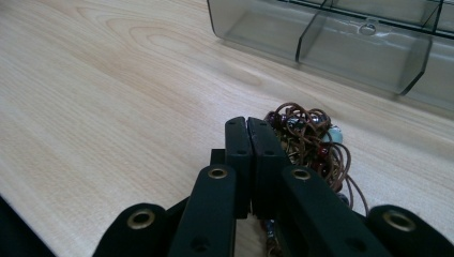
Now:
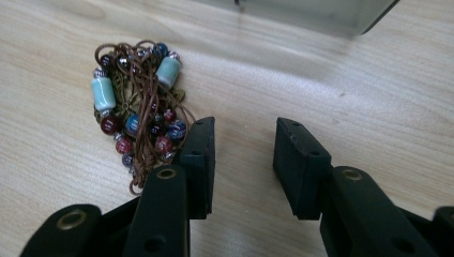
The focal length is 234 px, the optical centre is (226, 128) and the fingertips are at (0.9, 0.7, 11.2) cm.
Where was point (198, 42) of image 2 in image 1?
[354, 120]
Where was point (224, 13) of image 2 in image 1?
[377, 99]
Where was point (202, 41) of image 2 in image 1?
[358, 120]
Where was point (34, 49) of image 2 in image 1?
[193, 98]
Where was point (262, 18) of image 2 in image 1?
[419, 110]
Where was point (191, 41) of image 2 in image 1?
[346, 118]
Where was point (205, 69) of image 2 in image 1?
[363, 145]
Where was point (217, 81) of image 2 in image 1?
[378, 160]
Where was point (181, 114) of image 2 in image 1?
[346, 185]
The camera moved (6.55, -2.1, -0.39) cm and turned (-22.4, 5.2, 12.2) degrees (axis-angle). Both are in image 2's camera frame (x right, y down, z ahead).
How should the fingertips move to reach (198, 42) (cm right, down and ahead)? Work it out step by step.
Same point in image 1: (354, 120)
Lens distortion: small
Without the rotation = (354, 120) rotated by (22.4, -5.2, -12.2) degrees = (326, -3)
Shift in x = 326 − 198 = 128 px
Pixels from centre = 326 − 226 = 100 px
Depth = (focal length × move right − pixels from centre × move ahead) / shift = (234 × 6.55 − 100 × (-0.39)) / 128 = (1532.7 − (-39)) / 128 = 1571.7 / 128 = 12.3 cm
Right of the camera = (x − centre x) × depth / focal length = (198 − 226) × 12.3 / 234 = -1.5 cm
Down from the camera = (y − centre y) × depth / focal length = (42 − 128) × 12.3 / 234 = -4.5 cm
Offset = (right, down, depth) − fingertips = (-1.5, -4.5, 12.3) − (0.9, 0.7, 11.2) = (-2.4, -5.2, 1.1) cm
Between the fingers? no
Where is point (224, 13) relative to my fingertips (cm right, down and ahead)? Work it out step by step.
Same point in image 1: (377, 99)
Lens distortion: small
Without the rotation = (377, 99) rotated by (22.4, -5.2, -12.2) degrees = (349, -34)
Shift in x = 349 − 224 = 125 px
Pixels from centre = 349 − 226 = 123 px
Depth = (focal length × move right − pixels from centre × move ahead) / shift = (234 × 6.55 − 123 × (-0.39)) / 125 = (1532.7 − (-47.97)) / 125 = 1580.67 / 125 = 12.6 cm
Right of the camera = (x − centre x) × depth / focal length = (224 − 226) × 12.6 / 234 = -0.1 cm
Down from the camera = (y − centre y) × depth / focal length = (13 − 128) × 12.6 / 234 = -6.2 cm
Offset = (right, down, depth) − fingertips = (-0.1, -6.2, 12.6) − (0.9, 0.7, 11.2) = (-1.0, -6.9, 1.4) cm
Between the fingers? no
